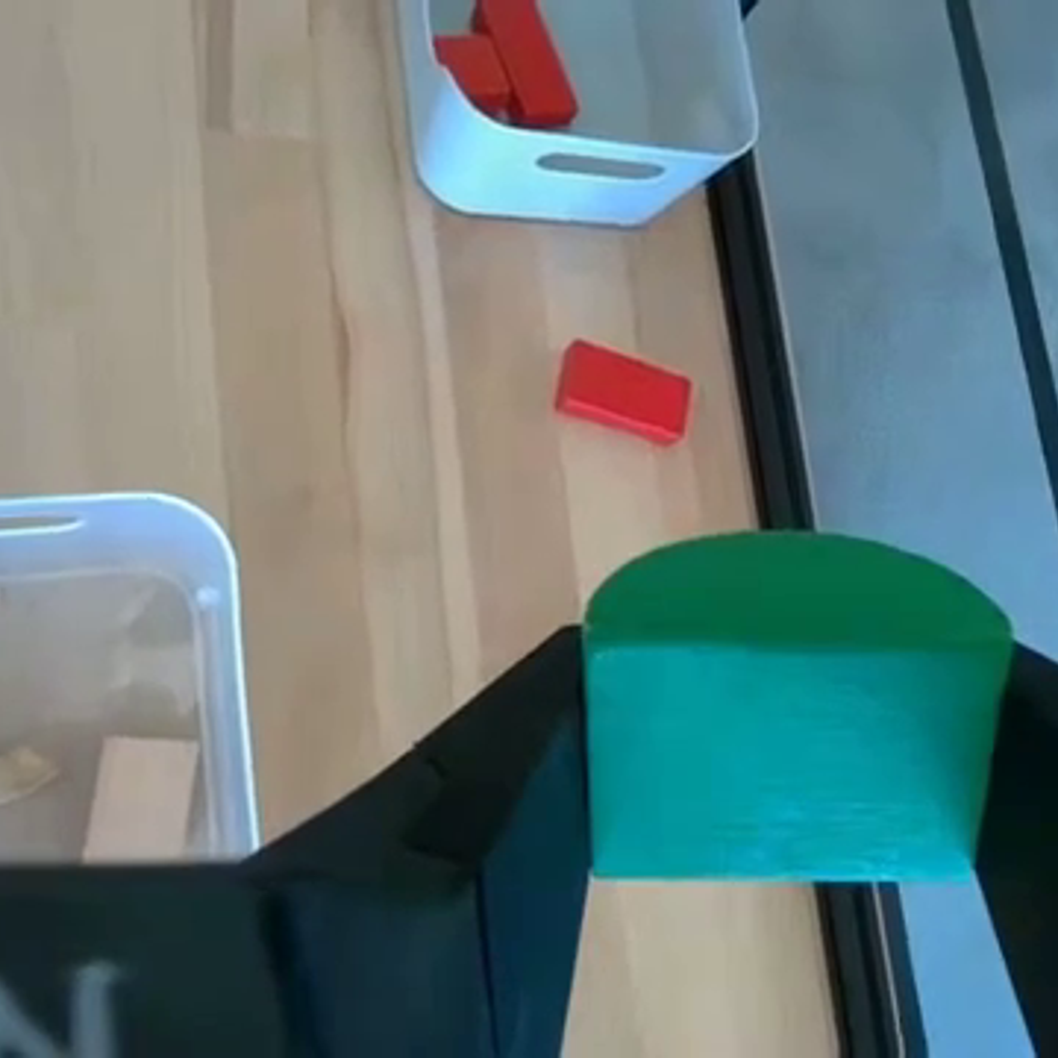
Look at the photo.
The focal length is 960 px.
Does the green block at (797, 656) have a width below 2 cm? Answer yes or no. No.
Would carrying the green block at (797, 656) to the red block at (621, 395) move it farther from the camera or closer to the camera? Farther.
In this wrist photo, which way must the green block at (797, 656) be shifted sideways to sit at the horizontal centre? Left.
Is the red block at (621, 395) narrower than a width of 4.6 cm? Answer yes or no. Yes.
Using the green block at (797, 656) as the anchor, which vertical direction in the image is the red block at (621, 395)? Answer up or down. Up.
